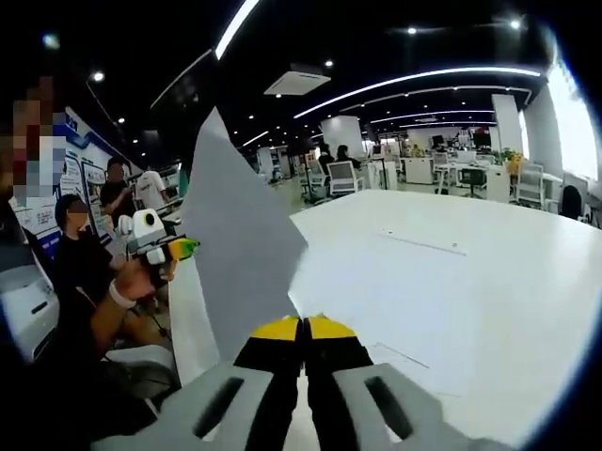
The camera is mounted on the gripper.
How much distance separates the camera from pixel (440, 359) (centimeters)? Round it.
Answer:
16 centimeters.
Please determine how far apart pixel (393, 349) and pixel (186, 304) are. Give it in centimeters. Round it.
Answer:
42 centimeters.
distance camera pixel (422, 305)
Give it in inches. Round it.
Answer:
10 inches.
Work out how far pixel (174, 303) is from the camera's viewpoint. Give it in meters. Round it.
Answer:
0.37 meters.
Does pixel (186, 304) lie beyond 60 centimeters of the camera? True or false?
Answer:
False.
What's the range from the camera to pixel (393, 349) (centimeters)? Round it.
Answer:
21 centimeters.
